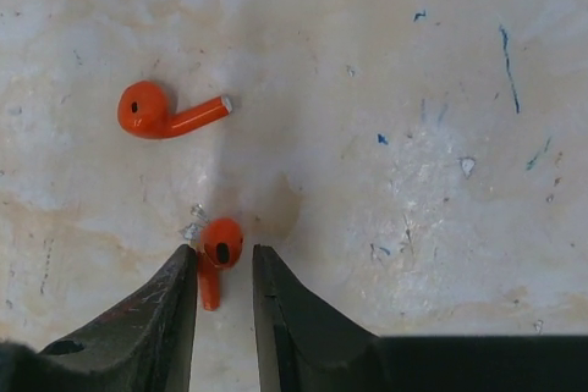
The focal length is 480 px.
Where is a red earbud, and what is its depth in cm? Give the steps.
Location: (146, 117)
Opposite edges: (118, 104), (210, 122)
Apparent size = sqrt((210 - 118)^2 + (122 - 104)^2) = 94 px
True size: about 2.7 cm
Depth = focal length * true size / apparent size = 480 * 2.7 / 94 = 13.8 cm
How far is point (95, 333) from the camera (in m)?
0.080
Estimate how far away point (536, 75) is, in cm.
13.1
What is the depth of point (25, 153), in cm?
15.4
